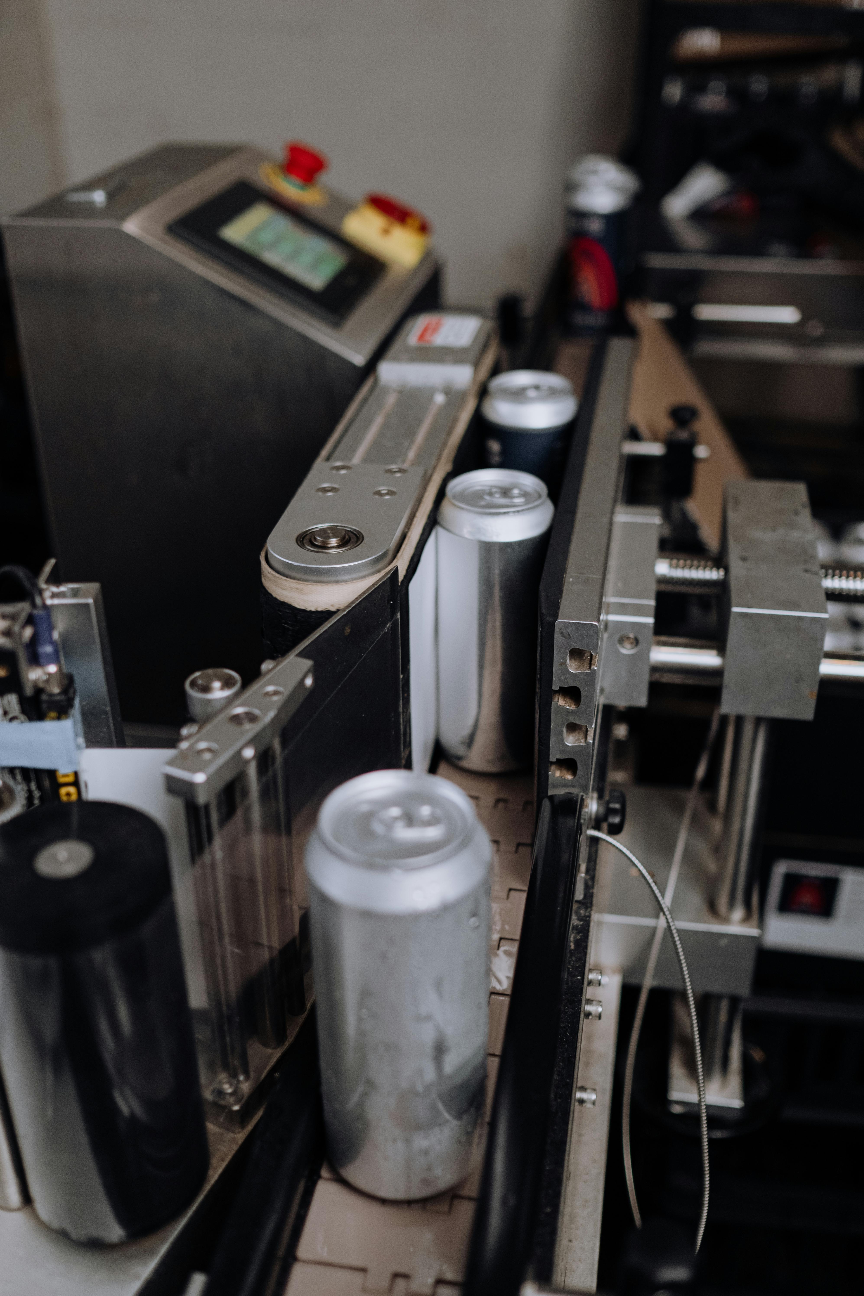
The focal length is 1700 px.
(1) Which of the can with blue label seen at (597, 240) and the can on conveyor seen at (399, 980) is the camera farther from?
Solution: The can with blue label
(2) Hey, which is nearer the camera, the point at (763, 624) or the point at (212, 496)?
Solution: The point at (763, 624)
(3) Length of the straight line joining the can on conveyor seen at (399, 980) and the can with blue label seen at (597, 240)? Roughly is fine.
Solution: Around 750 mm
